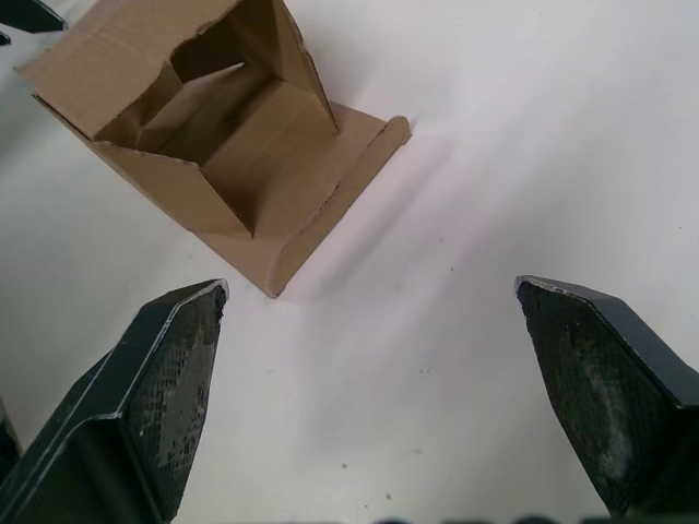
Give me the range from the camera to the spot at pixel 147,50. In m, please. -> 0.167 m
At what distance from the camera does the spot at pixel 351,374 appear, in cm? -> 14.8 cm
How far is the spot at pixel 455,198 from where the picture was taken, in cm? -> 17.2 cm
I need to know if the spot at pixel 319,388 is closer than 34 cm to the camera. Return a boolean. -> True
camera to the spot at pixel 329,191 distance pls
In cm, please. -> 19.3 cm
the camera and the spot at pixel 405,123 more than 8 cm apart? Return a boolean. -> True
